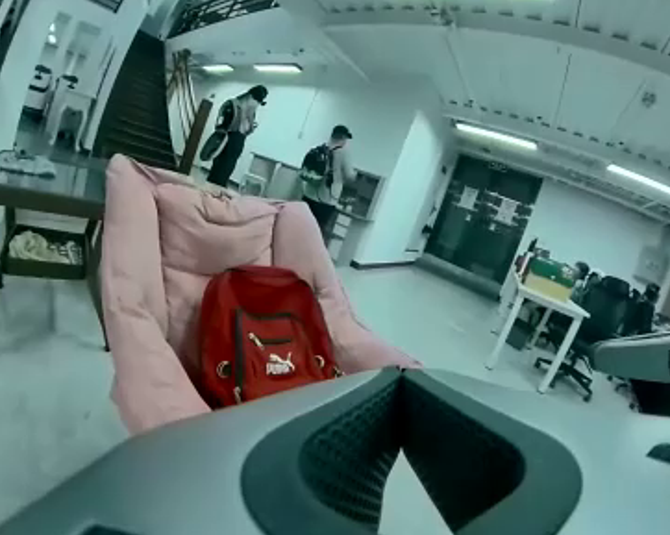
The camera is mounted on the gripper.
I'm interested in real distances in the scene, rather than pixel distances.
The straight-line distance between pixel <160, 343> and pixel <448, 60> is 12.2 ft.
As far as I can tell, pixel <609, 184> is 10.3 ft from the camera.
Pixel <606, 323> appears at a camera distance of 6.9 ft.
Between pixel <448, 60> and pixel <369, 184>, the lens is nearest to pixel <448, 60>.
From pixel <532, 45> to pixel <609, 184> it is 10.7 ft.
